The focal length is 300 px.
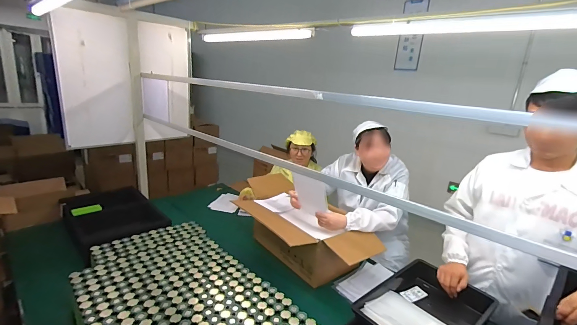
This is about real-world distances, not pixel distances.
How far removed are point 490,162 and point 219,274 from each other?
1.09m

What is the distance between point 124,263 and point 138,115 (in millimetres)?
906

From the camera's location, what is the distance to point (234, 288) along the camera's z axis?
0.97m

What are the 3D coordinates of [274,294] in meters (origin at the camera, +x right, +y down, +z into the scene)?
(-0.045, 0.425, 0.961)

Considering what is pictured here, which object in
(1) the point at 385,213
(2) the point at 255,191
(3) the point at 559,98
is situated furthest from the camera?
(2) the point at 255,191

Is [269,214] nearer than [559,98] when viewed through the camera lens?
No

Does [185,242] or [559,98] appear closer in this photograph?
[559,98]

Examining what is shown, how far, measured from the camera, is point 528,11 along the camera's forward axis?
0.88m

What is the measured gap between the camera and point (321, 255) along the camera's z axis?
1.17 m

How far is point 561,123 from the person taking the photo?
34.27 inches

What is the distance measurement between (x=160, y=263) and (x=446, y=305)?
1064 mm

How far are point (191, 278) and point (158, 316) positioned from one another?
0.587 feet

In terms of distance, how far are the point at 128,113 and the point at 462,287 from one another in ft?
5.70

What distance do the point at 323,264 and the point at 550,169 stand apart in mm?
849

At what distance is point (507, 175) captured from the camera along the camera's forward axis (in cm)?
106.7

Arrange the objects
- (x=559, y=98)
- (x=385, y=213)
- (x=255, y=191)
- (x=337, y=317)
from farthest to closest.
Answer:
(x=255, y=191) → (x=385, y=213) → (x=337, y=317) → (x=559, y=98)

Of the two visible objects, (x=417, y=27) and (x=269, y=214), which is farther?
(x=269, y=214)

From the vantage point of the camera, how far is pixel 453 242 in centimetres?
114.9

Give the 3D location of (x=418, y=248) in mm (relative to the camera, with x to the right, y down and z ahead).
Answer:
(718, 476, 1635)

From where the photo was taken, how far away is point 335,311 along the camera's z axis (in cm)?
114.1

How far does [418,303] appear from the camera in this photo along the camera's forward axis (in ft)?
3.44

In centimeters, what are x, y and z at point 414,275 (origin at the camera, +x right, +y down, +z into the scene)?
(49.6, 44.2, 116.1)

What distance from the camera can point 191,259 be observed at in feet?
3.67
